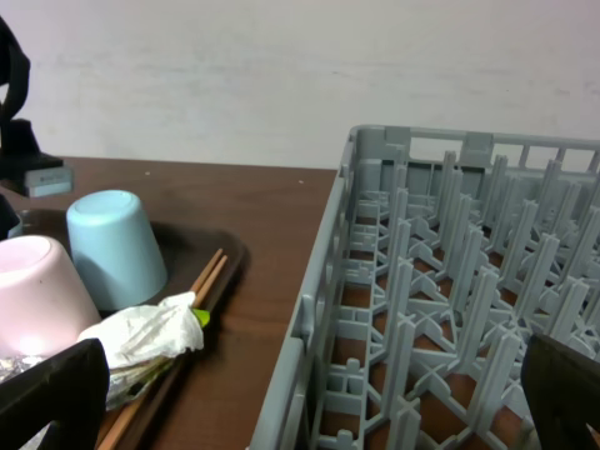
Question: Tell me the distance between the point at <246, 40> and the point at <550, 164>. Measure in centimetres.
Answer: Best guess: 39.6 cm.

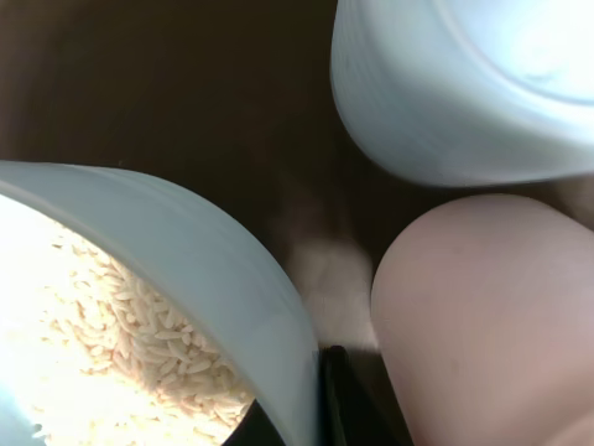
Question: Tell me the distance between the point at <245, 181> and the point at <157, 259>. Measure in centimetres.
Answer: Best guess: 7.9 cm.

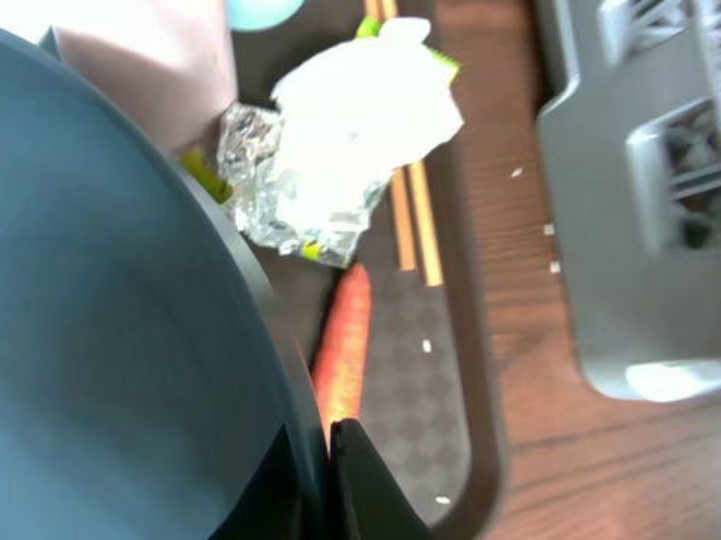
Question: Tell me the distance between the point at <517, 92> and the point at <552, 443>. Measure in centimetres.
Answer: Best guess: 20.6 cm.

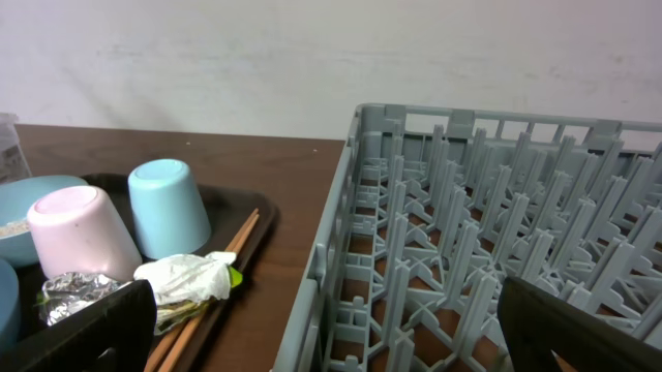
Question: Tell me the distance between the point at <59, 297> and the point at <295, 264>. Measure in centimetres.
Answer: Best guess: 19.1 cm.

